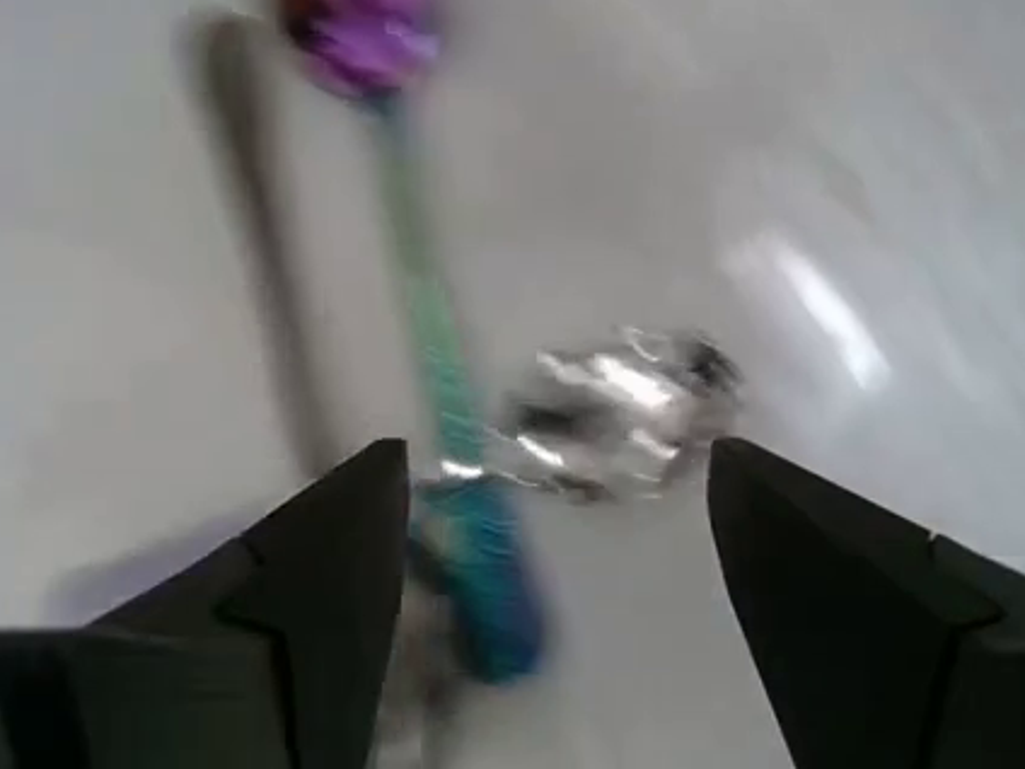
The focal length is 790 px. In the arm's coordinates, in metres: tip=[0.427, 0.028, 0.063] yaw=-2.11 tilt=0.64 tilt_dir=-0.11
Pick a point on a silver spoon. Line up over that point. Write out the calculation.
Silver spoon: pixel (624, 421)
Where the gripper would land: (628, 485)
Offset right in the picture ≈ 0.000 m
Offset up in the picture ≈ 0.013 m
Picture right, in the arm's axes = (cos(yaw), sin(yaw)) = (cos(-2.11), sin(-2.11)) = (-0.513, -0.858)
Picture up, in the arm's axes = (-sin(yaw), cos(yaw)) = (0.858, -0.513)
Move = offset right · picture right + offset up · picture up = 0.000 · (-0.513, -0.858) + 0.013 · (0.858, -0.513) = (0.011, -0.007) m
Goal = tip + move = (0.427, 0.028) + (0.011, -0.007) = (0.438, 0.021) m
Length of the move = √(0.011² + (-0.007)²) = 0.013 m
Lined up before the move (within 0.02 m)? 0.013 < 0.02, so yes
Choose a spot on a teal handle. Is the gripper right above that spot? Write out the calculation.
Teal handle: pixel (482, 547)
Where the gripper would land: (628, 485)
Offset right in the picture ≈ -0.032 m
Offset up in the picture ≈ -0.013 m
Picture right, in the arm's axes = (cos(yaw), sin(yaw)) = (cos(-2.11), sin(-2.11)) = (-0.513, -0.858)
Picture up, in the arm's axes = (-sin(yaw), cos(yaw)) = (0.858, -0.513)
Move = offset right · picture right + offset up · picture up = -0.032 · (-0.513, -0.858) + (-0.013) · (0.858, -0.513) = (0.005, 0.034) m
Goal = tip + move = (0.427, 0.028) + (0.005, 0.034) = (0.432, 0.062) m
Length of the move = √(0.005² + 0.034²) = 0.034 m
Lined up (within 0.02 m)? 0.034 ≥ 0.02, so no
